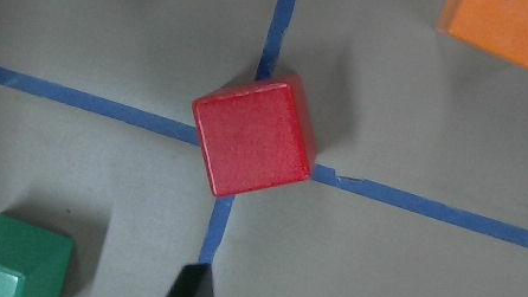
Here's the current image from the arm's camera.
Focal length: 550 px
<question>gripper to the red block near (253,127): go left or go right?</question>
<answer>Left</answer>
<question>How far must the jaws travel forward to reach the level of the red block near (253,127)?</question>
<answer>104 mm</answer>
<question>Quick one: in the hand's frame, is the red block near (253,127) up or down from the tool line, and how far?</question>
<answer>21 mm up</answer>
